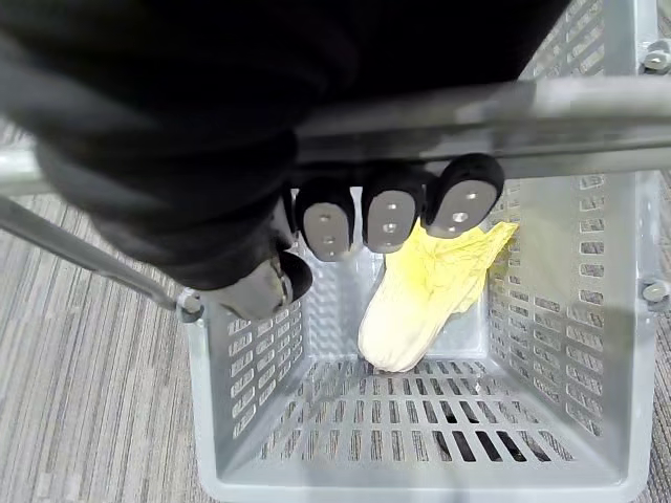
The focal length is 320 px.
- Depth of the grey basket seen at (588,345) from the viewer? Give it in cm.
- The distance between the lens and the grey basket seen at (588,345) is 20.5 centimeters.
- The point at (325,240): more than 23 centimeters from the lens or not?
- no
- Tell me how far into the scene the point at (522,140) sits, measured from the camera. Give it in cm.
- The camera sees the point at (522,140) at a depth of 7.5 centimeters.
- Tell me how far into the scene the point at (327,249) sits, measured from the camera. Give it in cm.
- The point at (327,249) appears at a camera distance of 10.2 centimeters.
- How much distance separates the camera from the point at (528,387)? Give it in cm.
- Looking through the camera, the point at (528,387) is about 26.8 centimeters away.
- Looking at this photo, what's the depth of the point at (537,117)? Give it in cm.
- From the lens, the point at (537,117) is about 6.8 centimeters away.
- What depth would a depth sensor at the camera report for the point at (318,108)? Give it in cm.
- Judging by eye, the point at (318,108) is 7.2 centimeters from the camera.
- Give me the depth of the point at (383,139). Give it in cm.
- The camera is separated from the point at (383,139) by 7.6 centimeters.
